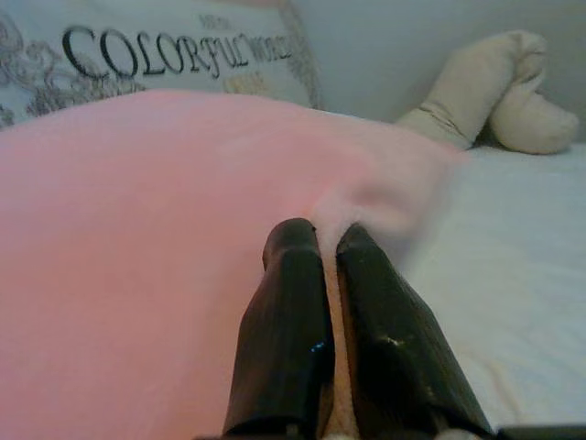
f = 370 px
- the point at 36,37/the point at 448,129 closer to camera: the point at 36,37
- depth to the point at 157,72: 57.9 cm
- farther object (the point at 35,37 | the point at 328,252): the point at 35,37
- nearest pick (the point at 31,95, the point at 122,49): the point at 31,95
